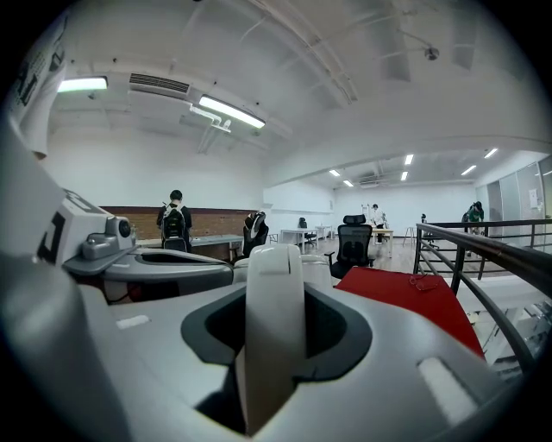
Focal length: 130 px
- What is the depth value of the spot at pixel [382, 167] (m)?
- 3.90 m
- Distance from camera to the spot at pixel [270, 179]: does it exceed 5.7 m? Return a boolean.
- False
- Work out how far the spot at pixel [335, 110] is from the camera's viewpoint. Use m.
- 1.93 m
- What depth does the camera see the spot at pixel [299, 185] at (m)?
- 4.64 m
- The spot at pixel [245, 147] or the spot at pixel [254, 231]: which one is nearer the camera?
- The spot at pixel [254, 231]
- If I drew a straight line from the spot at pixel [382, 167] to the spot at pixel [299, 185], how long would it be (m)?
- 3.27 m
